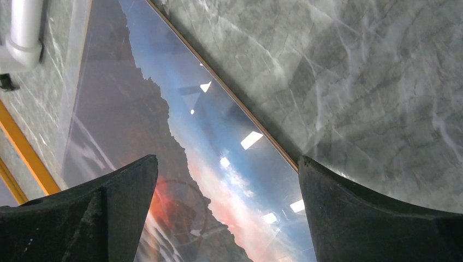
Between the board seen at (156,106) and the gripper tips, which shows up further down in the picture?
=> the gripper tips
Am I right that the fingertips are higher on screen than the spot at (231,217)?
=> yes
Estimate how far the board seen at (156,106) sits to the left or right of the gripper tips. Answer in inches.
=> 2.7 in left
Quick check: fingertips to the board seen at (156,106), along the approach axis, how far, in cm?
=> 7.5 cm
